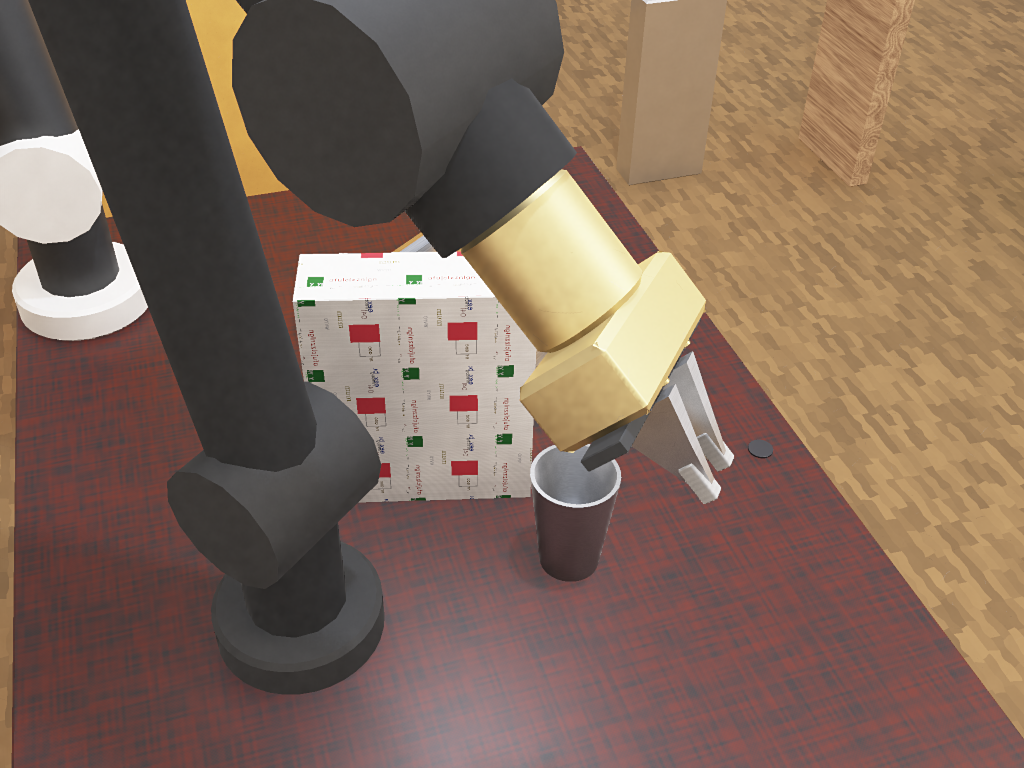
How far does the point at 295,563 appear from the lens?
69.0 cm

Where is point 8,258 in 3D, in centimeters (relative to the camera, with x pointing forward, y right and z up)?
(245.3, -111.5, 27.8)

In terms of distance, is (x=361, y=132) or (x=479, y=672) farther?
(x=479, y=672)

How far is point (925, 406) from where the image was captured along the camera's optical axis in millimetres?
2135

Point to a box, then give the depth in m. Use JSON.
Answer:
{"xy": [420, 370], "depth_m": 0.819}

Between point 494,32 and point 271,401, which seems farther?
point 271,401

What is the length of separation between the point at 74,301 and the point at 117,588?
33.4 cm

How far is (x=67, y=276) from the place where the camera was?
1.039 metres

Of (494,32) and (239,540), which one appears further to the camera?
(239,540)

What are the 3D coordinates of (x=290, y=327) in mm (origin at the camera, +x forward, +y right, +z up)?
(1081, -216, 55)

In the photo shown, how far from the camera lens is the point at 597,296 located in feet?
1.457

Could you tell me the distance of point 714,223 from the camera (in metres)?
2.608

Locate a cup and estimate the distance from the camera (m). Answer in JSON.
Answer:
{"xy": [571, 524], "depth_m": 0.796}

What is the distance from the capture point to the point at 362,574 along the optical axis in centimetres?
80.9

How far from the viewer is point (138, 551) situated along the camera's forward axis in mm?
866

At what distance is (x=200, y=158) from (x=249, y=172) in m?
0.950

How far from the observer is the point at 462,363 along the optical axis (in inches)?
32.15

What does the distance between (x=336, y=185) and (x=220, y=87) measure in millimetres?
1042

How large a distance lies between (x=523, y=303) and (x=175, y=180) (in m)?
0.217
